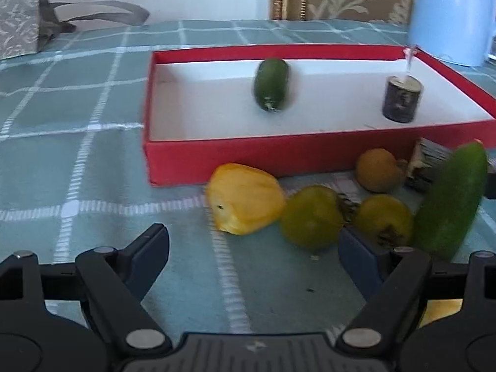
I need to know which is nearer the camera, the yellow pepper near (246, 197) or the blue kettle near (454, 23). yellow pepper
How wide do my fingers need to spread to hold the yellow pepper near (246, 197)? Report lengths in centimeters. 4.0
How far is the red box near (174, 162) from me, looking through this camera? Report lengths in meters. 0.220
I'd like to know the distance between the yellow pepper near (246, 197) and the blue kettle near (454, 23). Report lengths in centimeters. 50.7
